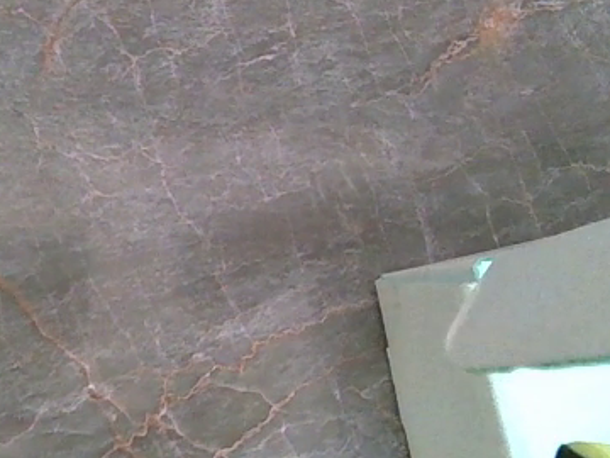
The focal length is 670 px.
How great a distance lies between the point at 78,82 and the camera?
0.493ft

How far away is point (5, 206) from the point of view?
14.2cm

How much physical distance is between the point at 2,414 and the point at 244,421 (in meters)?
0.06

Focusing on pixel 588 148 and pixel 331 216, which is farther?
pixel 588 148

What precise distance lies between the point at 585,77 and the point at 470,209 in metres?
0.06

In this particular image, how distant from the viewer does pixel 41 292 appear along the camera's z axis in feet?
0.47

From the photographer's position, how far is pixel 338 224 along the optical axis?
17.4 centimetres

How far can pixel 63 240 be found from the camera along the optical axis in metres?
0.15

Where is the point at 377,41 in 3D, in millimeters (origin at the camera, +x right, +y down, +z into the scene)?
(19, -50, 183)

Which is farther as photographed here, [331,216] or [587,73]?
[587,73]

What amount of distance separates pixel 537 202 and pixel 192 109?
0.10 metres

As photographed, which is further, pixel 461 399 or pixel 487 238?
pixel 487 238

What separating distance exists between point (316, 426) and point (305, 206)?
0.06 m

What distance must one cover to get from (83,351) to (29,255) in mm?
25

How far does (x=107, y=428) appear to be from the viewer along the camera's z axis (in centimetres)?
14.7

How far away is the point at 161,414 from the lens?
0.15 meters

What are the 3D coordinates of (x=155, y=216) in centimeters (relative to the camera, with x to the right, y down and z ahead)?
(-3.6, -0.3, 15.5)

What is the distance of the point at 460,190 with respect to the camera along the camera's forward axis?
19.0 centimetres

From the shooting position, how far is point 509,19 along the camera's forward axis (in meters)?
0.20

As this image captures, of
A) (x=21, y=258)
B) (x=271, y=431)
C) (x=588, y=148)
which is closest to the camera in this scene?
(x=21, y=258)

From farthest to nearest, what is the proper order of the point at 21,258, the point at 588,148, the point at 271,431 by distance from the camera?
the point at 588,148 > the point at 271,431 > the point at 21,258

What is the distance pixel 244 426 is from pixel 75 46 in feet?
0.33

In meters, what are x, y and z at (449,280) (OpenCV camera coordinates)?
(0.032, 0.012, 0.156)
